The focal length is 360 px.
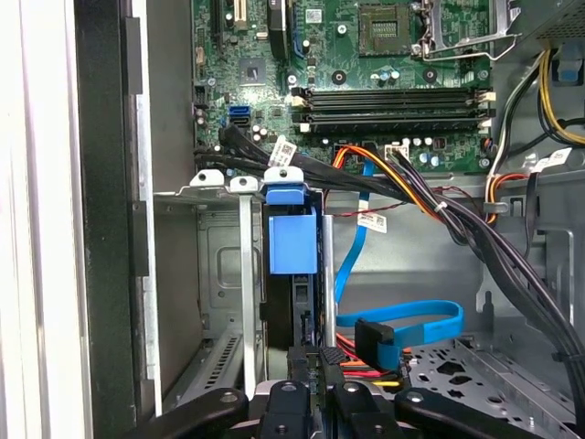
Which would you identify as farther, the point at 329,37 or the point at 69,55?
the point at 329,37

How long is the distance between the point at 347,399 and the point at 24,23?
0.186 metres

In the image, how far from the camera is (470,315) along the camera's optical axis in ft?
1.053

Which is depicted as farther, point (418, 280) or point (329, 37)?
point (418, 280)

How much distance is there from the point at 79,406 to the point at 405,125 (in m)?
0.270

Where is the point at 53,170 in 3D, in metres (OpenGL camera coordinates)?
(-0.096, 0.022, -0.145)

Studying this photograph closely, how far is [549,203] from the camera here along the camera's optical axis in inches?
9.19

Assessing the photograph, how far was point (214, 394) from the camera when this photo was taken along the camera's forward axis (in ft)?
0.357

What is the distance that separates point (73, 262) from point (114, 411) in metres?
0.064

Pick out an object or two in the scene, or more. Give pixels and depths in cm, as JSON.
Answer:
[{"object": "disk", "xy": [292, 245], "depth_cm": 16.2}, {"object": "metal drive cage", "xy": [248, 283], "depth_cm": 16.6}]

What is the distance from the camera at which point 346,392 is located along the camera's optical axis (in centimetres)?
11.2

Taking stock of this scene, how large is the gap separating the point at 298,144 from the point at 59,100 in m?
0.185

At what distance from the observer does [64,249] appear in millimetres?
147

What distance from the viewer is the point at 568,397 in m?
0.223

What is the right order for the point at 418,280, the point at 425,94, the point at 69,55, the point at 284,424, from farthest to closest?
the point at 418,280 > the point at 425,94 > the point at 69,55 > the point at 284,424

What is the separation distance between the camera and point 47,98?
0.474 feet

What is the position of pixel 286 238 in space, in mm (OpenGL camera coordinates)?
(-2, -6, -162)

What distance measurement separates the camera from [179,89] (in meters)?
0.263
